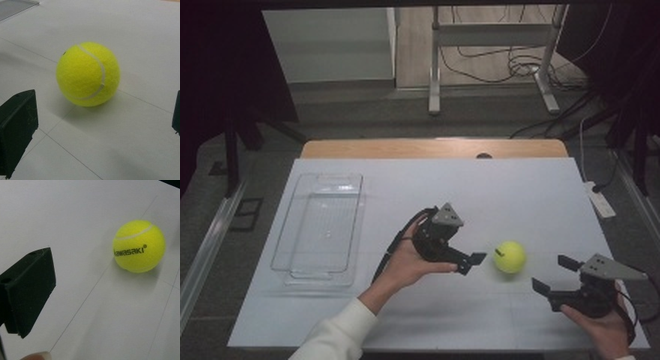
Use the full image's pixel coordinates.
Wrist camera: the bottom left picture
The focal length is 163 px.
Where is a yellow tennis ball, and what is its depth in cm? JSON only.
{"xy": [139, 246], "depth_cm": 18.1}
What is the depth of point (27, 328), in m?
0.072
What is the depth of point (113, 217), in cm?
28.4
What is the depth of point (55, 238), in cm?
24.0
